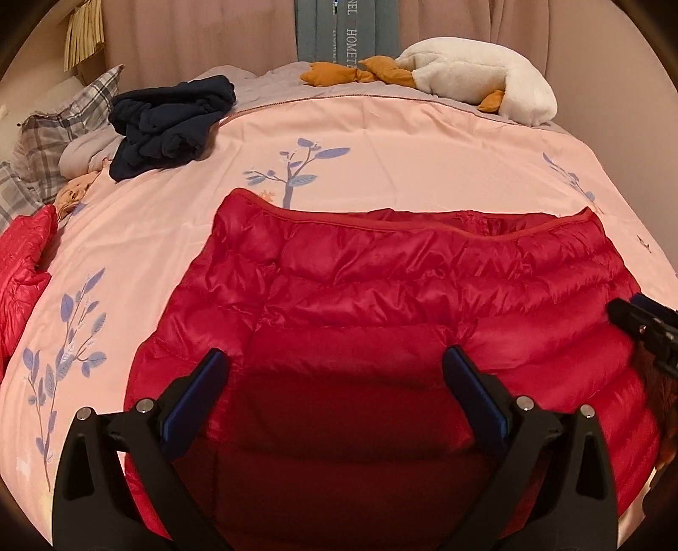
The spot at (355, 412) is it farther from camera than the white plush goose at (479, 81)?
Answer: no
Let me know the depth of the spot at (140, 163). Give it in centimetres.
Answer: 38.8
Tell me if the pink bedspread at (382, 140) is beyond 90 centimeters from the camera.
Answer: no
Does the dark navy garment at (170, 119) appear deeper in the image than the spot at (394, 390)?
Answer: yes
